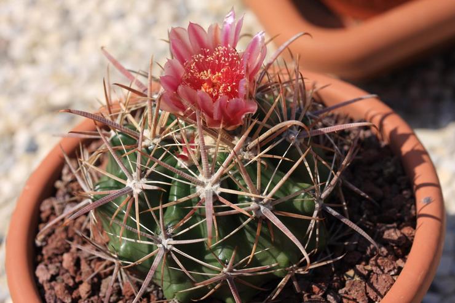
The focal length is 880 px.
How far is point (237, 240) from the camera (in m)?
0.394
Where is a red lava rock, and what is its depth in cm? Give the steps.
Pixel: (379, 286)
Edge pixels: (369, 297), (388, 275)
Size in pixels = √((388 - 369)² + (297 - 275)²) = 29 px
True size ≈ 1.4 cm
Depth = focal length · true size / size in pixels = 880 · 1.4 / 29 = 42.5 cm
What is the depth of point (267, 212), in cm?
37.8
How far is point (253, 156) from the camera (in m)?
0.385
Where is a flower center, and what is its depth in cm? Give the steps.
Pixel: (214, 72)
Edge pixels: (184, 72), (244, 72)
Size in pixels = 244 - 184 = 60 px
True size ≈ 2.6 cm
Depth = focal length · true size / size in pixels = 880 · 2.6 / 60 = 38.1 cm
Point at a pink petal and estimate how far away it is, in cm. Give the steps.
Pixel: (254, 54)
Edge pixels: (249, 75), (261, 31)
Size in pixels = √((261 - 249)² + (75 - 31)²) = 46 px
True size ≈ 2.0 cm
Depth = focal length · true size / size in pixels = 880 · 2.0 / 46 = 38.3 cm
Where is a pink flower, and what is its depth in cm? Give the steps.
Pixel: (213, 72)
Edge pixels: (206, 123), (232, 9)
Size in pixels = √((232 - 206)² + (123 - 9)²) = 117 px
True size ≈ 5.1 cm
Depth = focal length · true size / size in pixels = 880 · 5.1 / 117 = 38.4 cm
